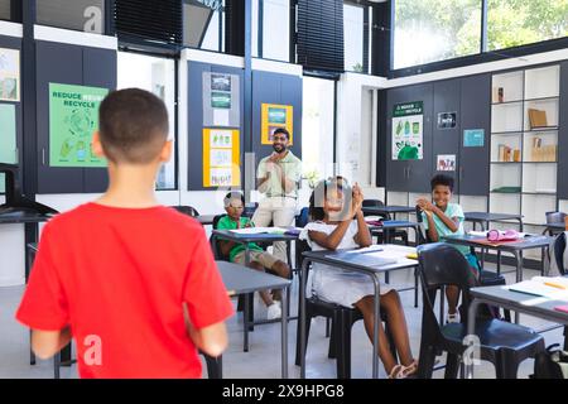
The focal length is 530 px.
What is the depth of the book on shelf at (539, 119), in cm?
651.2
